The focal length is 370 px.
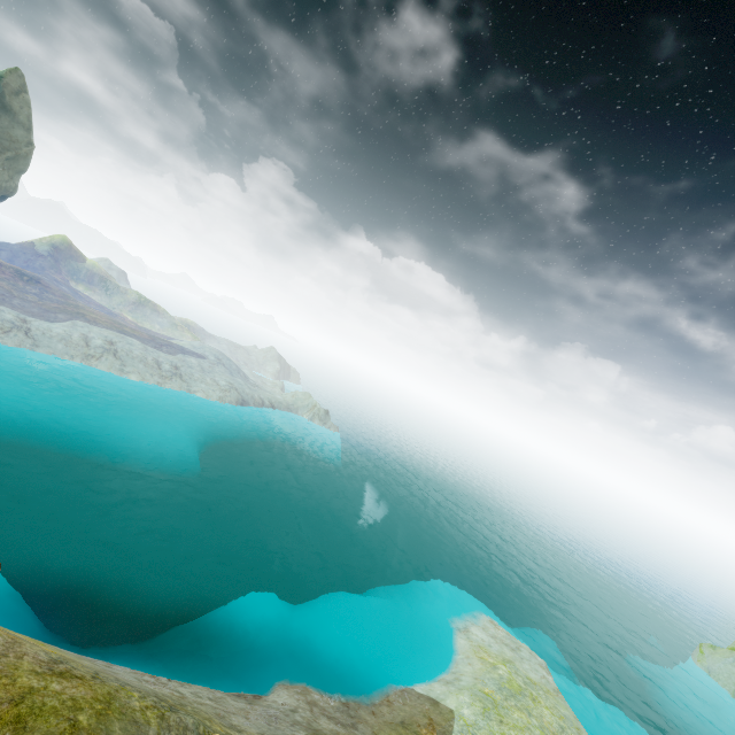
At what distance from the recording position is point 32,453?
95.6ft

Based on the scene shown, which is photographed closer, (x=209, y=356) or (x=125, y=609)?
(x=125, y=609)

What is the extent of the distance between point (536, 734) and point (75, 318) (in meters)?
54.1

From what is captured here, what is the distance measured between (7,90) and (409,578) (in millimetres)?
80489

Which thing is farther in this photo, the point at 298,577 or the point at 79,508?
the point at 298,577

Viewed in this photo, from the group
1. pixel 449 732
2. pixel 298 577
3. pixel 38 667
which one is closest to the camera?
pixel 38 667

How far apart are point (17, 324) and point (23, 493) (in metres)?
18.7

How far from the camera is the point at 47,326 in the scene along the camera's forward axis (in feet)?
129

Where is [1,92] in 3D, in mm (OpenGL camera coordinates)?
(-46002, 34592, -46219)

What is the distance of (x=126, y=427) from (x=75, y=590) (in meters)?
12.9

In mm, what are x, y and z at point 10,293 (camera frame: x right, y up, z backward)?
(-39389, 8182, -40594)

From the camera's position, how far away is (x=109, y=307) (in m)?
63.3

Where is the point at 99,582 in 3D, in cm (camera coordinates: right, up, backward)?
(-1985, -1594, -2720)

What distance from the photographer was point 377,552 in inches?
1909

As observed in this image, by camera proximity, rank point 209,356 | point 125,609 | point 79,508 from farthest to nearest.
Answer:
1. point 209,356
2. point 79,508
3. point 125,609

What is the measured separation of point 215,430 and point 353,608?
3102 cm

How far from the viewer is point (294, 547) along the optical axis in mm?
41719

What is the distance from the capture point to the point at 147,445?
33.7 meters

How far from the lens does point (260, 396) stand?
57.0 m

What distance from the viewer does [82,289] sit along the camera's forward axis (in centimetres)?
6144

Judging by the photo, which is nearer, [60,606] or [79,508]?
[60,606]

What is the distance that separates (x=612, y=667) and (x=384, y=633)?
39183 mm

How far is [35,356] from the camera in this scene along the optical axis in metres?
36.1
